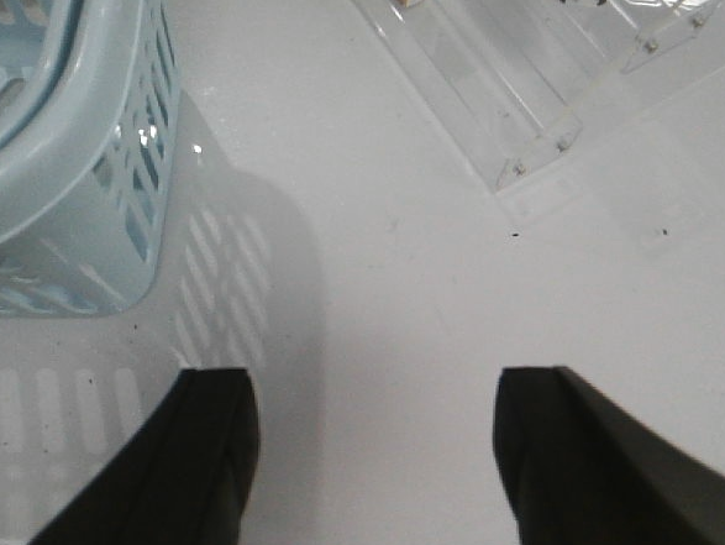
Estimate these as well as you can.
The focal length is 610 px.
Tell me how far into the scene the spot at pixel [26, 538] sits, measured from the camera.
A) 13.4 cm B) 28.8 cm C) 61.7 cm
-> B
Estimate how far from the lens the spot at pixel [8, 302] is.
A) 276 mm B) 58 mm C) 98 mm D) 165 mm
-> A
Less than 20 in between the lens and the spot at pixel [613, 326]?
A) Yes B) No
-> A
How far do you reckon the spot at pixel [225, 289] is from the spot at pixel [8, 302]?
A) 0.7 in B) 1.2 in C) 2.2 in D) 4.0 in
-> D
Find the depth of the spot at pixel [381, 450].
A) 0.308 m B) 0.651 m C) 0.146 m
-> A
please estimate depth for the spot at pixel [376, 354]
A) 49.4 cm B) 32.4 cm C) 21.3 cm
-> B
